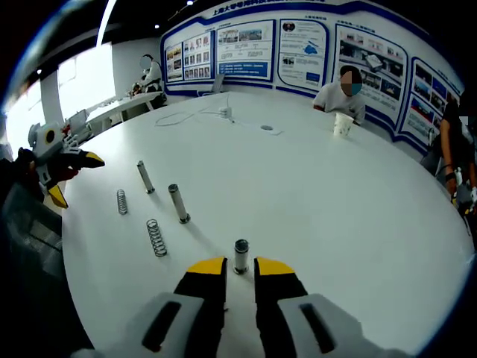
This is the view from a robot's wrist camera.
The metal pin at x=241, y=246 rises 6 centimeters from the table.
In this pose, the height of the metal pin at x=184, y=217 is 6 centimeters.
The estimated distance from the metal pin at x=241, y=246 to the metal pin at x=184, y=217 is 11 centimeters.
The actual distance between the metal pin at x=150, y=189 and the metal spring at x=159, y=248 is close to 11 centimeters.
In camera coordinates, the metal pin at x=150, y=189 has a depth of 23 centimeters.
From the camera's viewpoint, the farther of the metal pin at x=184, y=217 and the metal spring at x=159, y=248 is the metal pin.
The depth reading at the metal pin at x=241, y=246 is 11 centimeters.
